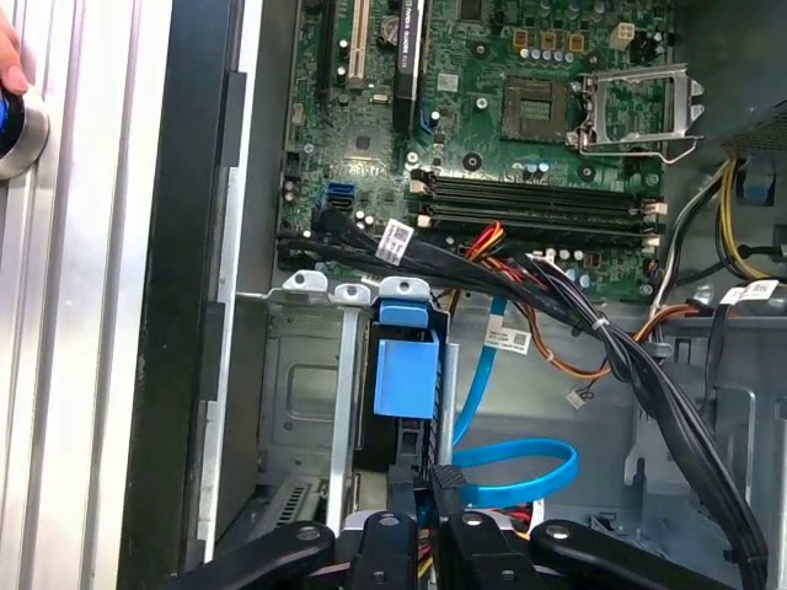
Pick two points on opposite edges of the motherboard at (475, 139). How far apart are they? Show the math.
Physical size ≈ 23.6 cm
Edges: (288, 127), (656, 151)
Size in pixels = √((656 - 288)² + (151 - 127)²) = 369 px
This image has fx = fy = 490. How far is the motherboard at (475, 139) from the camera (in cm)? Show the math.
Depth = focal length × physical size / size in pixels = 490 × 23.6 / 369 = 31.3 cm
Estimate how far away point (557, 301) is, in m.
0.26
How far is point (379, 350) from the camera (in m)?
0.17
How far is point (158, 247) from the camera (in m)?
0.15
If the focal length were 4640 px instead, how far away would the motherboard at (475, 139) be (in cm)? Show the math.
Depth = focal length × physical size / size in pixels = 4640 × 23.6 / 369 = 296.8 cm
